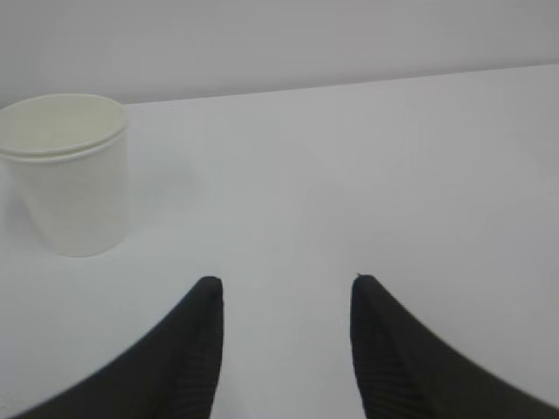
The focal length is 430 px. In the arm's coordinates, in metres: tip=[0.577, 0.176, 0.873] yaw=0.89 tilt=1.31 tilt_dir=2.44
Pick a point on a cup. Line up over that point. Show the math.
Cup: pixel (68, 173)
Going straight down, the gripper lands: below the image
Error right in the image ~ -0.114 m
Error up in the image ~ 0.116 m
Image right, in the arm's axes = (cos(yaw), sin(yaw)) = (cos(0.89), sin(0.89)) = (0.629, 0.777)
Image up, in the arm's axes = (-sin(yaw), cos(yaw)) = (-0.777, 0.629)
Move = error right * image right + error up * image up = -0.114 * (0.629, 0.777) + 0.116 * (-0.777, 0.629) = (-0.162, -0.016) m
Target = tip + move = (0.577, 0.176) + (-0.162, -0.016) = (0.415, 0.160) m
Length of the move = sqrt((-0.162)**2 + (-0.016)**2) = 0.163 m
Lined up to begin with (within 0.02 m)? 0.163 >= 0.02, so no
